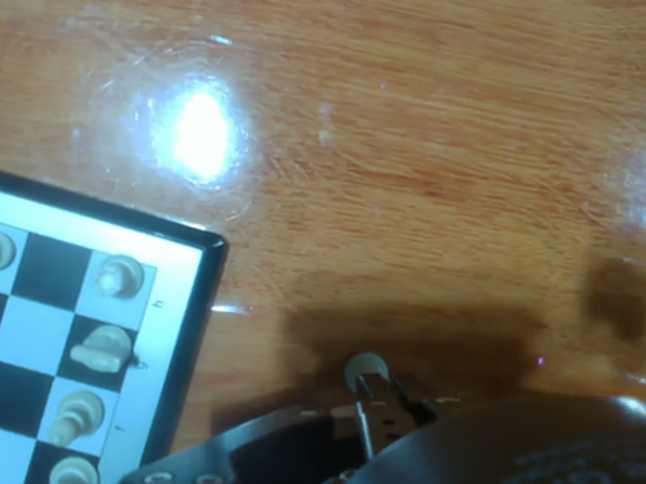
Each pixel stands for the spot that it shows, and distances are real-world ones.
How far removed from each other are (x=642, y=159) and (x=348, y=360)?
0.134m

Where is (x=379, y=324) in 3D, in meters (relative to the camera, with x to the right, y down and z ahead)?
(0.021, 0.031, 0.254)

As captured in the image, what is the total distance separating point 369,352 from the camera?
0.254 m

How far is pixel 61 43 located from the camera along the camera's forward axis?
0.238 metres

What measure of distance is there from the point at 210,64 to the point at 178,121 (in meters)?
0.024

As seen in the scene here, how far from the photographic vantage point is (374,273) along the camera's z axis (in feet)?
0.831

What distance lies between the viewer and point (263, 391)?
0.249m

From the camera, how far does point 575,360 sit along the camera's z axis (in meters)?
0.263

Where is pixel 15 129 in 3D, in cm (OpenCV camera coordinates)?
(-11.1, -4.1, 23.7)

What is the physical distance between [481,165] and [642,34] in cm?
7.8

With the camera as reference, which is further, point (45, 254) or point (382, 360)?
point (382, 360)

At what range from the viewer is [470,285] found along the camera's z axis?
25.8 cm

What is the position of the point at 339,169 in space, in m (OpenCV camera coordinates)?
(0.006, -0.027, 0.251)

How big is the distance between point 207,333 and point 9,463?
8.0 cm

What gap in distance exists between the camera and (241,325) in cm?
24.8

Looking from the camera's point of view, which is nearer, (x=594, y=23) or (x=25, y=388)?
(x=25, y=388)

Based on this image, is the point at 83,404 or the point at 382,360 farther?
the point at 382,360

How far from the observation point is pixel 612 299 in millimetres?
264

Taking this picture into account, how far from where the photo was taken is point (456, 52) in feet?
0.836

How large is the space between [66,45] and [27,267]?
0.082 m

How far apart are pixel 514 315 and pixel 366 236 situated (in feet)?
0.209
